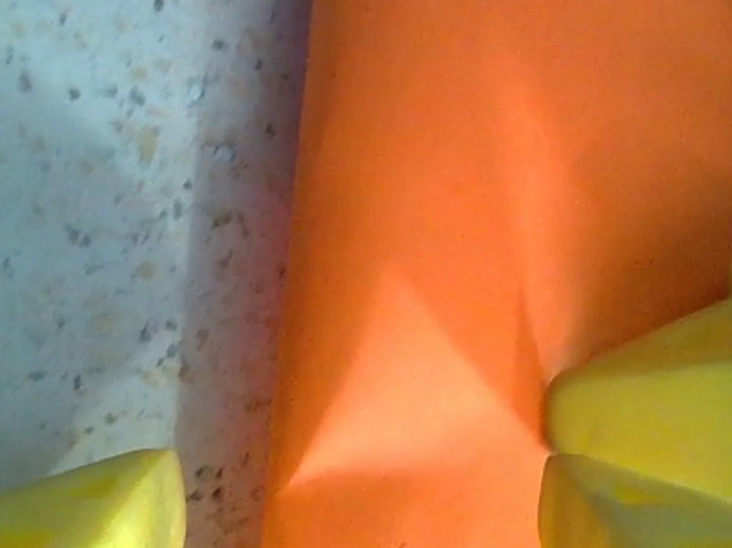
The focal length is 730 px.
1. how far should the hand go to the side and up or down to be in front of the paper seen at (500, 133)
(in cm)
2.4 cm to the right, then 3.0 cm up.
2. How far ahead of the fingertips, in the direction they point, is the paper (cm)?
Approx. 5.3 cm.
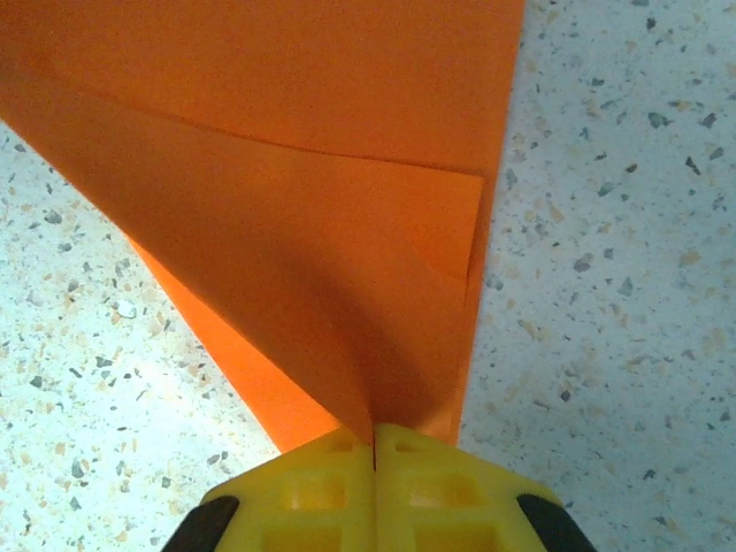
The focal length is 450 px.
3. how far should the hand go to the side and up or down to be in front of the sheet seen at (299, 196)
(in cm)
1.7 cm to the left, then 4.5 cm up.
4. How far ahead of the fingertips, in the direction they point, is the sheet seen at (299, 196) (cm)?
Approx. 2.8 cm.
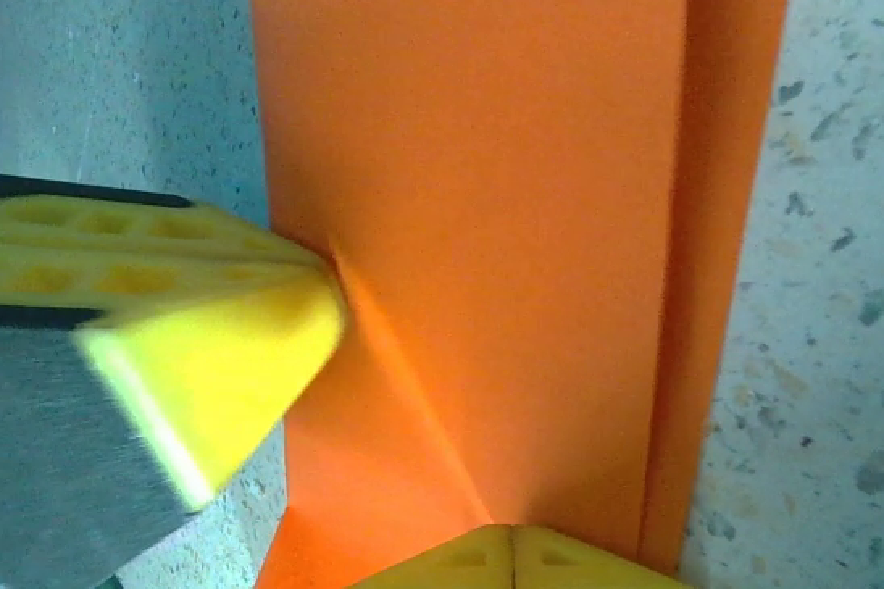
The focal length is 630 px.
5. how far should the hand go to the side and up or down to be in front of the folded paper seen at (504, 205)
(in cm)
0.2 cm to the left, then 4.8 cm up.
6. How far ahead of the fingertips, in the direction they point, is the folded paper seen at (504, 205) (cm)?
Approx. 1.7 cm.
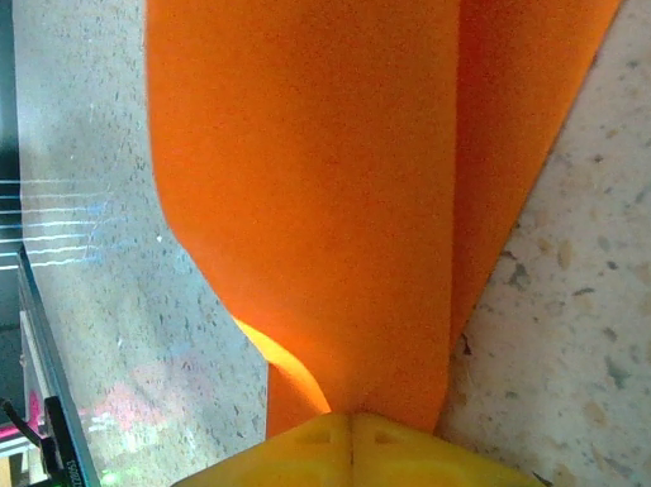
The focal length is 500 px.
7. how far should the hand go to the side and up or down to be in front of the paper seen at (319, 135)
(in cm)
0.6 cm to the left, then 5.3 cm up.
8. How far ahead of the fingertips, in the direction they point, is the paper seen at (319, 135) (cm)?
Approx. 1.7 cm.
